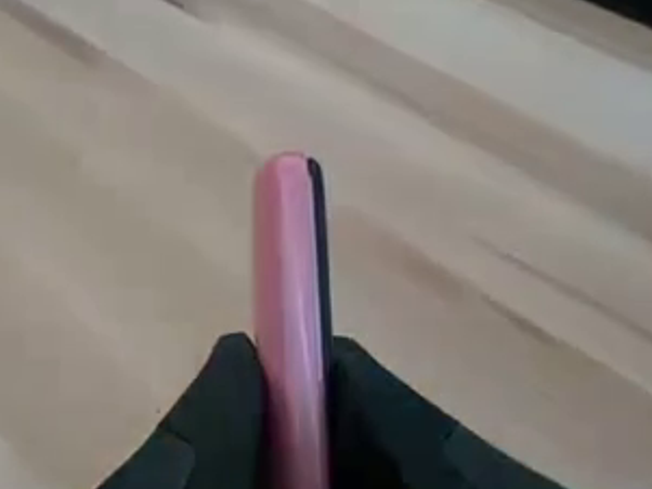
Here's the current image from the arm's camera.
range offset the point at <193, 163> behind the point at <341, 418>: 6.8 in
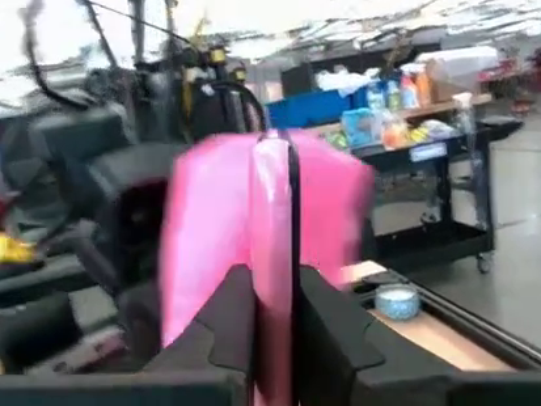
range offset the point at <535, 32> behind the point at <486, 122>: 86.0 in
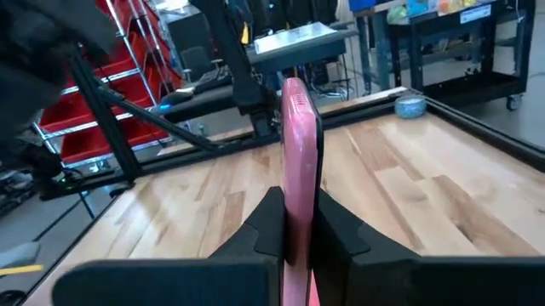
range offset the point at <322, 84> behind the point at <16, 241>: 45.7 in
